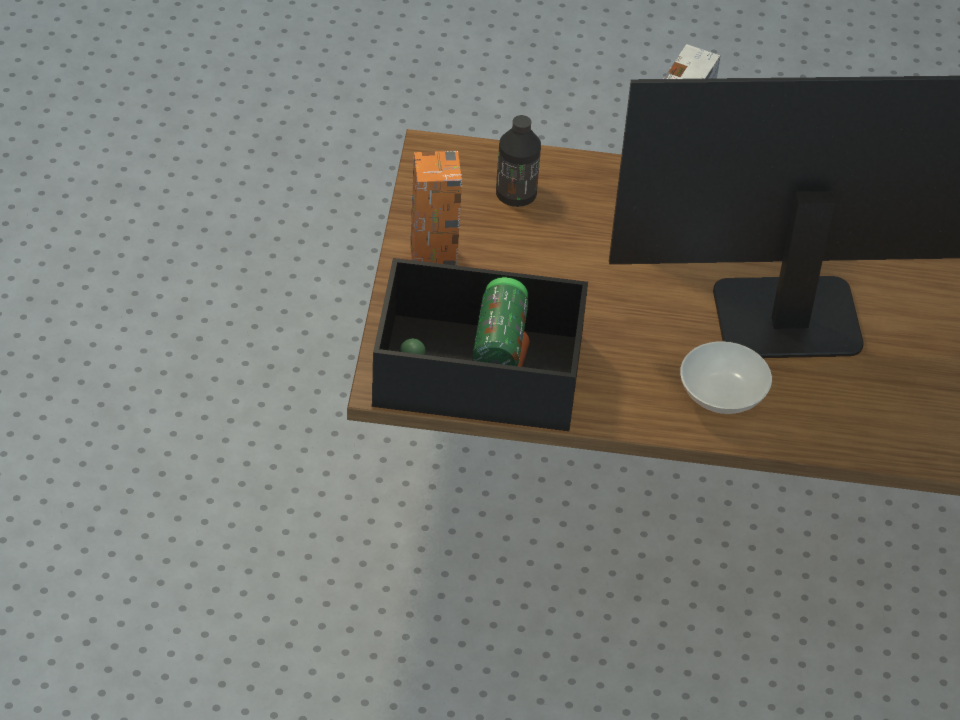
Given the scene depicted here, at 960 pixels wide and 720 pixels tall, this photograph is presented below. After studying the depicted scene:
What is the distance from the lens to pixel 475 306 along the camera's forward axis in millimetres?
3823

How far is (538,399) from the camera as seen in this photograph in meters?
3.673

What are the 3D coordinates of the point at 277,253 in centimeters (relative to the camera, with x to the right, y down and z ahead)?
(-40.0, -21.0, 489.1)

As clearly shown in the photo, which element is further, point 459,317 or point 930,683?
point 930,683

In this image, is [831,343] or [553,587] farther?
[553,587]

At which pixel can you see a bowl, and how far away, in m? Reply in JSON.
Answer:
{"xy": [725, 377], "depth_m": 3.802}

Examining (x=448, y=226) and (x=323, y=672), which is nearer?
(x=448, y=226)

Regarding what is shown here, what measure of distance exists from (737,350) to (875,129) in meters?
0.416

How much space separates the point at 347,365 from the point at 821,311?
1.124m

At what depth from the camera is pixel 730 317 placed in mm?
3881

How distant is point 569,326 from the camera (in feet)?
12.563

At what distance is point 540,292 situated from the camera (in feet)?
12.411

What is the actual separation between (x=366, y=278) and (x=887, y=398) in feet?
4.513

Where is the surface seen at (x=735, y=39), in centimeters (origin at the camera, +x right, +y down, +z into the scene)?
(55.8, -70.0, 540.9)

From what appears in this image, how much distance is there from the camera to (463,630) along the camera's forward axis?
4286 mm

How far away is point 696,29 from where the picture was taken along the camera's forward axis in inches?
213.61

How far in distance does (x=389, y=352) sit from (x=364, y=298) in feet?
3.879

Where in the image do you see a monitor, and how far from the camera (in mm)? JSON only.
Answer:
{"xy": [789, 192], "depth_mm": 3691}

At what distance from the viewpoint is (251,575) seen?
4.345 metres
